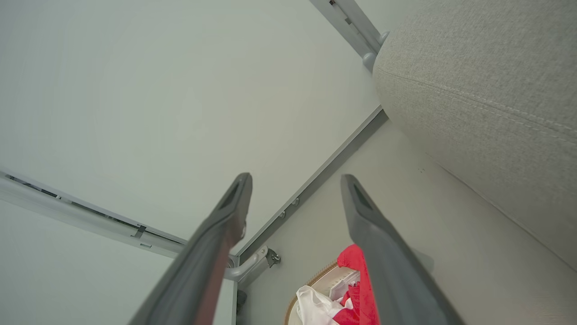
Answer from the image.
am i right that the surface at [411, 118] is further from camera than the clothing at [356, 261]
No.
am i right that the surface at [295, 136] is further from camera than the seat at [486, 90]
Yes.
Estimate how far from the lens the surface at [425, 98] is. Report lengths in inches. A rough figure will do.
Approximately 11 inches.
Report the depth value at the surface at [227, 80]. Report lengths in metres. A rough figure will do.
Approximately 0.65 metres.
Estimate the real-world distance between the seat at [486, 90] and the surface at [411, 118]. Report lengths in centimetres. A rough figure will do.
Approximately 14 centimetres.
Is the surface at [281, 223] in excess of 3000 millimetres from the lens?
No.
